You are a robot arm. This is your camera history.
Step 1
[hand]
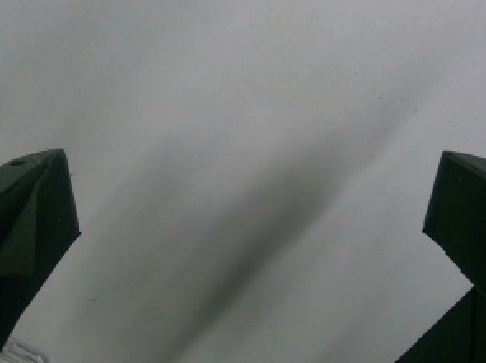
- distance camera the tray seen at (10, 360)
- 13.4 centimetres.
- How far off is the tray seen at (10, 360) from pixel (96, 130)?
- 9.6 centimetres.
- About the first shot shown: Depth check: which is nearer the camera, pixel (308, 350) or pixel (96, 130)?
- Pixel (96, 130).
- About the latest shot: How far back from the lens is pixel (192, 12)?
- 11.3 centimetres.
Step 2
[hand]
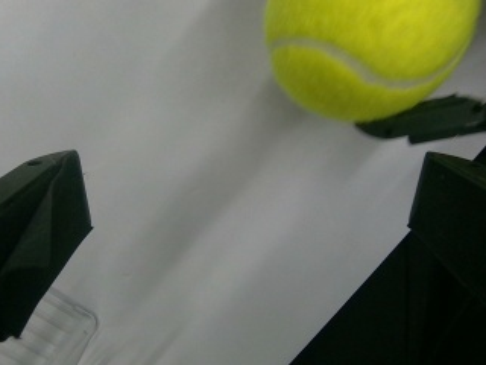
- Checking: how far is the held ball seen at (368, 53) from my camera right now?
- 9.3 centimetres.
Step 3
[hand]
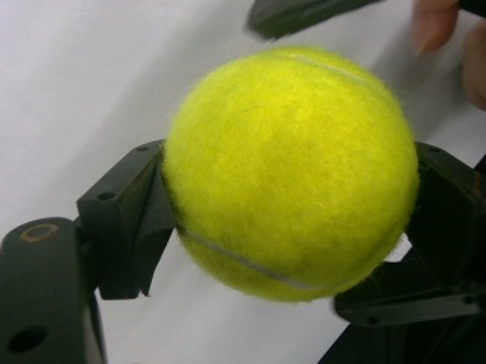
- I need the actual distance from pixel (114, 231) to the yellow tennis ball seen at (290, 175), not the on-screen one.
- 3.9 centimetres.
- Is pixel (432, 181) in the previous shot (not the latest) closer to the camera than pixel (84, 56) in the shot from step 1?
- Yes.
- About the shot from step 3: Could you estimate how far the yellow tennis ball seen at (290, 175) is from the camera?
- 7.1 centimetres.
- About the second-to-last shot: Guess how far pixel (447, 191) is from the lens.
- 8.0 centimetres.
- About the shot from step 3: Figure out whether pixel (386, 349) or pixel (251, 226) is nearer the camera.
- Pixel (251, 226).
